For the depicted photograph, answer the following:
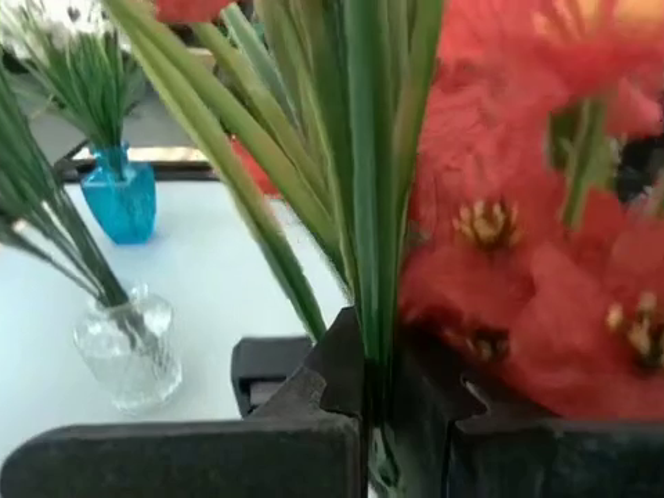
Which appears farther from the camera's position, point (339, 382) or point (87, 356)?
point (87, 356)

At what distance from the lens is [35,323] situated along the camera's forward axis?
0.47 meters

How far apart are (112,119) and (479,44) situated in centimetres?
52.3

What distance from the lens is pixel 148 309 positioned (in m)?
0.35

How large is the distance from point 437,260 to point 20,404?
434 millimetres

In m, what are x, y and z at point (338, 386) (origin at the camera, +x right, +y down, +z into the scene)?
(0.001, 0.021, 0.067)

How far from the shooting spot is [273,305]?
49.3 centimetres

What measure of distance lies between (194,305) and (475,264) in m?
0.45

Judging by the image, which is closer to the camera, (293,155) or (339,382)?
(339,382)

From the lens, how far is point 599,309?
0.263ft

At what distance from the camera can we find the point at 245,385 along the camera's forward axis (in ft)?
0.61

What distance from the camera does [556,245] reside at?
0.08 m

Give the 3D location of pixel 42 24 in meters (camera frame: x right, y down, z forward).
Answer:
(-0.282, -0.219, 0.436)

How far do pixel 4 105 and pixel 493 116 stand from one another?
249 mm

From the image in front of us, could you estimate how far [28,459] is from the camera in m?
0.04

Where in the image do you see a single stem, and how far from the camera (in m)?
(370,249), 0.085 m

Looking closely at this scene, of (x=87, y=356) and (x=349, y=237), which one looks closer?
(x=349, y=237)

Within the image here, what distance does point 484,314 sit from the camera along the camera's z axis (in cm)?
8.4
